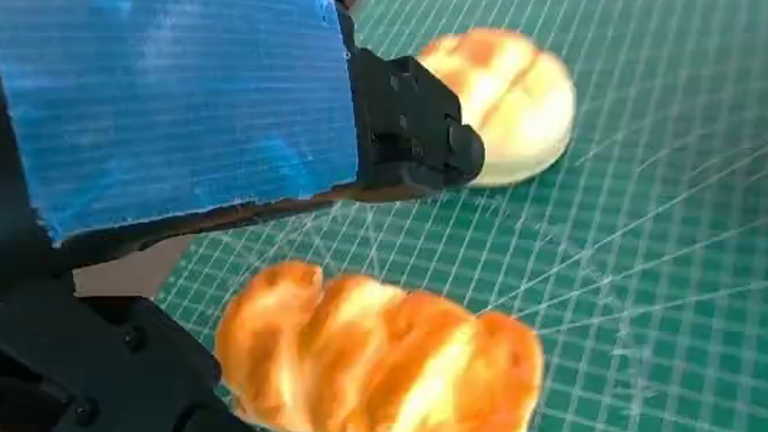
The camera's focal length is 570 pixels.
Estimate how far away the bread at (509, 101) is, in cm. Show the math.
Actual size ~ 6.7 cm
Edges: (477, 28), (540, 171)
Apparent size = sqrt((540 - 477)**2 + (171 - 28)**2) = 156 px
Distance = focal length * actual size / apparent size = 570 * 6.7 / 156 = 24.5 cm
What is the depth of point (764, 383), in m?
0.178
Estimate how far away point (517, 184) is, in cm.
25.1
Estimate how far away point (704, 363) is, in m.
0.186
